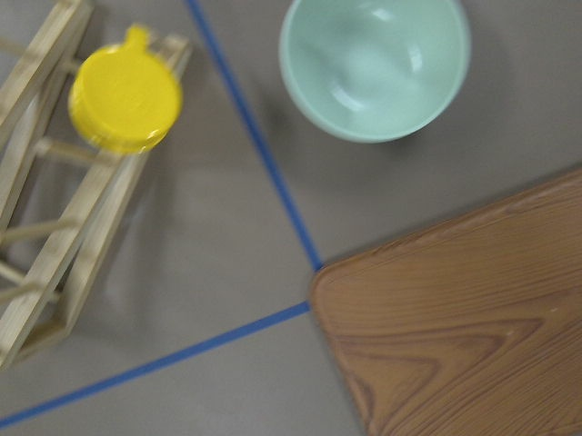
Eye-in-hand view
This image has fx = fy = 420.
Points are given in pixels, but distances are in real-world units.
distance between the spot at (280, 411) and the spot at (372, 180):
0.24 meters
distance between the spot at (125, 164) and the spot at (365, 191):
0.21 meters
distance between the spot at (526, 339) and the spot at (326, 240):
0.19 meters
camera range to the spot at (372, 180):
0.38 meters
